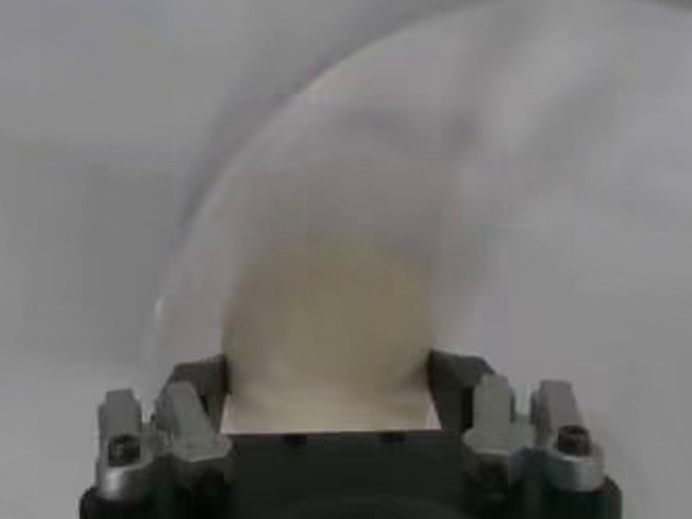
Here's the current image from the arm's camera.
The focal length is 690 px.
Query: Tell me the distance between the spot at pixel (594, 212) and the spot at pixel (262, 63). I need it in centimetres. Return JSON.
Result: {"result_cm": 14.4}
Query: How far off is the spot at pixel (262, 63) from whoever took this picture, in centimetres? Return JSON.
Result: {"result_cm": 27.6}
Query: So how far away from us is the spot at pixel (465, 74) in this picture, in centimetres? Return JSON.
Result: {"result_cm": 25.4}
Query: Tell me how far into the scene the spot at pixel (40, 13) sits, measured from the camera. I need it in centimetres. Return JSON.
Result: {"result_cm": 27.4}
